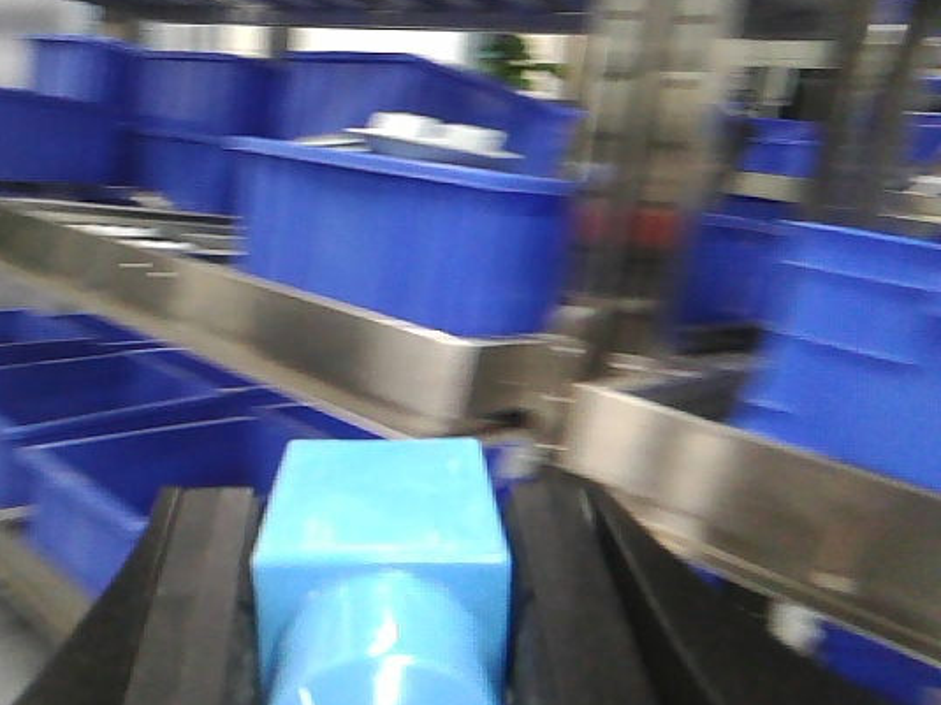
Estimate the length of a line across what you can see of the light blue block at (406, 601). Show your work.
True span ≈ 2.9 cm
Edge pixels: (254, 603), (511, 601)
Apparent span = √((511 - 254)² + (603 - 601)²) = 257 px
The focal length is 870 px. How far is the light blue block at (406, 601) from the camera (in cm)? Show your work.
Depth = focal length × true span / apparent span = 870 × 2.9 / 257 = 9.8 cm
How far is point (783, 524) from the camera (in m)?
0.568
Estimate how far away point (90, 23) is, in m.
2.345
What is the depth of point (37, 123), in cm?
166.6
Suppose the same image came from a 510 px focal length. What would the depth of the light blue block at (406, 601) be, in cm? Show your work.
Depth = focal length × true span / apparent span = 510 × 2.9 / 257 = 5.8 cm
